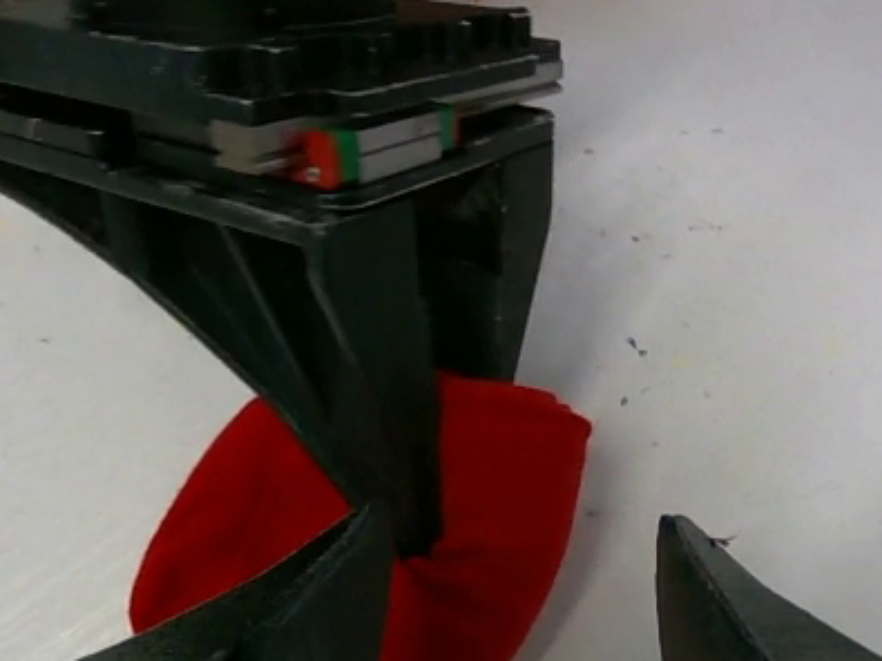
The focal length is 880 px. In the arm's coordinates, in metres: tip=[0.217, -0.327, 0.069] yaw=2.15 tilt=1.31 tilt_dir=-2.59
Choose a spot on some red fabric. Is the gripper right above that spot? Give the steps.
Red fabric: pixel (255, 499)
Going straight down, the gripper lands at: (510, 579)
Gap right in the picture ≈ -0.057 m
Gap up in the picture ≈ 0.019 m
Picture right, in the arm's axes = (cos(yaw), sin(yaw)) = (cos(2.15), sin(2.15)) = (-0.547, 0.837)
Picture up, in the arm's axes = (-sin(yaw), cos(yaw)) = (-0.837, -0.547)
Move = gap right * picture right + gap up * picture up = -0.057 * (-0.547, 0.837) + 0.019 * (-0.837, -0.547) = (0.015, -0.058) m
New position = tip + move = (0.217, -0.327) + (0.015, -0.058) = (0.232, -0.385) m
Length of the move = sqrt(0.015^2 + (-0.058)^2) = 0.060 m
Lined up (within 0.02 m)? 0.060 >= 0.02, so no
